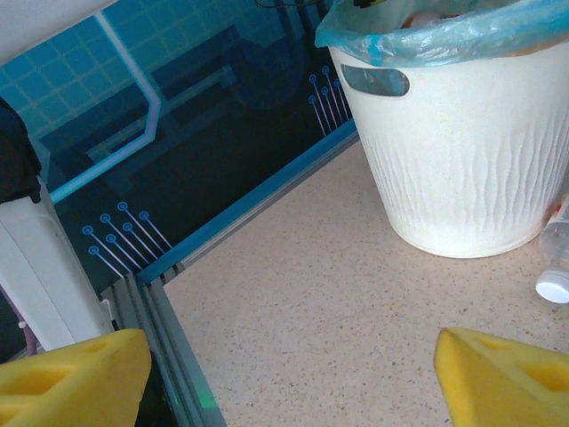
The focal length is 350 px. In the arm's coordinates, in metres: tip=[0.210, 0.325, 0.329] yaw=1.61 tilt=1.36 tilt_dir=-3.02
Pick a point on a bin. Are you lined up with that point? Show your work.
Bin: pixel (467, 147)
Spot straight below the gripper: below the image
Offset right in the image ≈ 0.133 m
Offset up in the image ≈ 0.244 m
Image right, in the arm's axes = (cos(yaw), sin(yaw)) = (cos(1.61), sin(1.61)) = (-0.039, 0.999)
Image up, in the arm's axes = (-sin(yaw), cos(yaw)) = (-0.999, -0.039)
Move = offset right * image right + offset up * image up = 0.133 * (-0.039, 0.999) + 0.244 * (-0.999, -0.039) = (-0.249, 0.123) m
Goal = tip + move = (0.210, 0.325) + (-0.249, 0.123) = (-0.039, 0.448) m
Length of the move = sqrt((-0.249)^2 + 0.123^2) = 0.278 m
Lined up (within 0.02 m)? 0.278 >= 0.02, so no
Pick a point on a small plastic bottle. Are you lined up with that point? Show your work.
Small plastic bottle: pixel (552, 286)
Spot straight below the gripper: below the image
Offset right in the image ≈ 0.182 m
Offset up in the image ≈ 0.175 m
Image right, in the arm's axes = (cos(yaw), sin(yaw)) = (cos(1.61), sin(1.61)) = (-0.039, 0.999)
Image up, in the arm's axes = (-sin(yaw), cos(yaw)) = (-0.999, -0.039)
Move = offset right * image right + offset up * image up = 0.182 * (-0.039, 0.999) + 0.175 * (-0.999, -0.039) = (-0.182, 0.175) m
Goal = tip + move = (0.210, 0.325) + (-0.182, 0.175) = (0.028, 0.500) m
Length of the move = sqrt((-0.182)^2 + 0.175^2) = 0.252 m
Lined up (within 0.02 m)? 0.252 >= 0.02, so no
